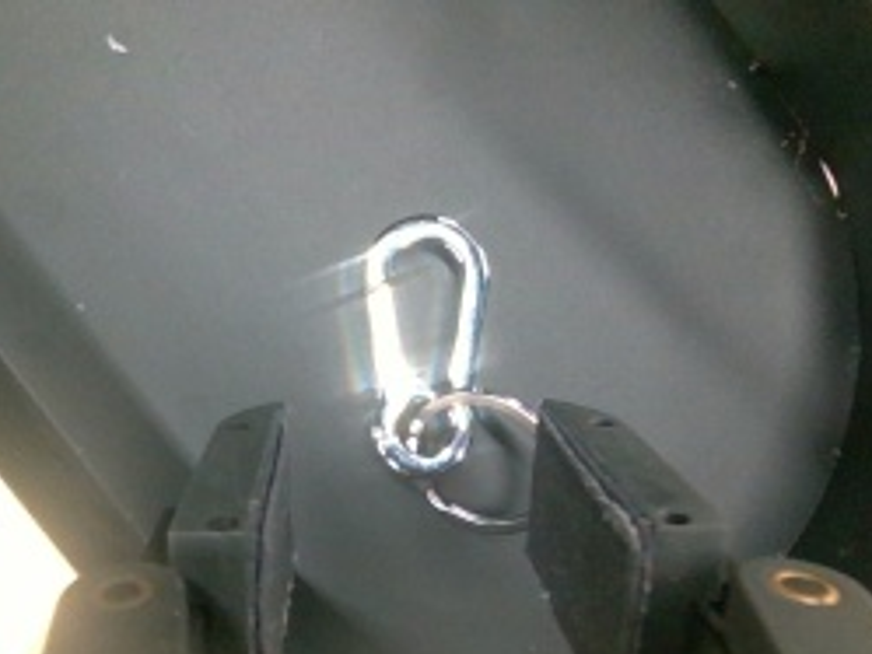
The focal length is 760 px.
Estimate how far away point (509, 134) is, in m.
0.146
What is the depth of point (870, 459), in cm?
13.7
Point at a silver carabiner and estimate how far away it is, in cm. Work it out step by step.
Pixel: (425, 232)
Edges: (427, 218), (427, 473)
Size in pixels = 473 - 218 = 255 px
Real size ~ 5.0 cm
Depth = focal length * real size / size in pixels = 760 * 5.0 / 255 = 14.9 cm
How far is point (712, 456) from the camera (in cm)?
14.8
